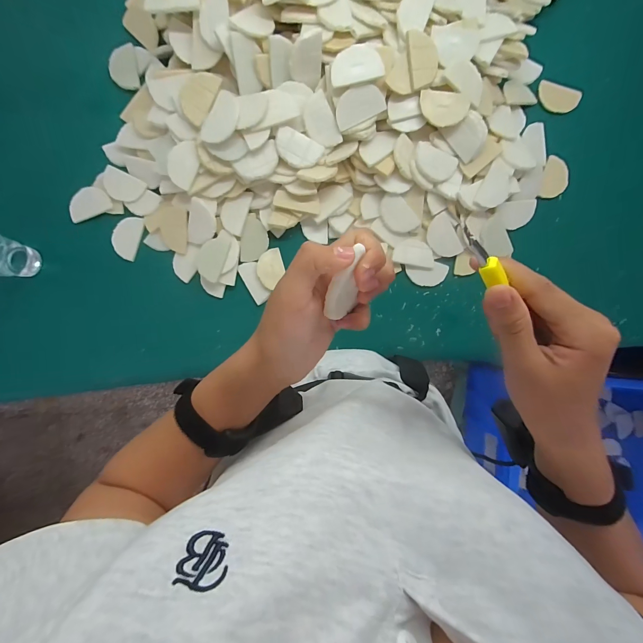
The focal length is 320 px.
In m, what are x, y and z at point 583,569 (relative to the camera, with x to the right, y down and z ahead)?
(0.134, 0.127, 0.165)

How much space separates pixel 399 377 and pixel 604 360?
0.713ft

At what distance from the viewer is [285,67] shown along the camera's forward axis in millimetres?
421

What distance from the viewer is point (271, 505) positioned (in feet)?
0.518

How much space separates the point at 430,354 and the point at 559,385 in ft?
1.060

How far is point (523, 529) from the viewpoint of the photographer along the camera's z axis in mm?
174

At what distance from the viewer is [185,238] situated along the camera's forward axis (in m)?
0.495

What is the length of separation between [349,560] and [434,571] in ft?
0.145

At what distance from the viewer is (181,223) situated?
486mm

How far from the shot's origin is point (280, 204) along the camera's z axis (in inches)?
18.69

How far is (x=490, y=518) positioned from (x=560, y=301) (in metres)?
0.127

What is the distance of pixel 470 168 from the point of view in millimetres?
473

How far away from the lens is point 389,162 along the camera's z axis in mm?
464

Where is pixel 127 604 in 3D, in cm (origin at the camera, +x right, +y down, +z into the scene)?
(-7.3, 10.6, 12.1)

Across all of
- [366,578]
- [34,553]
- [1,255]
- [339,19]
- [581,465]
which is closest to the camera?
[366,578]

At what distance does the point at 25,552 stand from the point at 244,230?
0.421 metres

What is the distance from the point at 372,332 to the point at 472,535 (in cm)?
35.9

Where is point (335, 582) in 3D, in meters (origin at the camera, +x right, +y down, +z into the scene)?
(0.006, 0.112, 0.138)

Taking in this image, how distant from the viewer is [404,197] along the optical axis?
0.488 meters

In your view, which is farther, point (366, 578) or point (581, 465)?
point (581, 465)

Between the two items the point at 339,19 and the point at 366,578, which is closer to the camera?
the point at 366,578

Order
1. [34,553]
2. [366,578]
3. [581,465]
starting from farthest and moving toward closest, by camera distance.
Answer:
[581,465] > [34,553] > [366,578]

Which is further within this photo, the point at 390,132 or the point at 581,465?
the point at 390,132
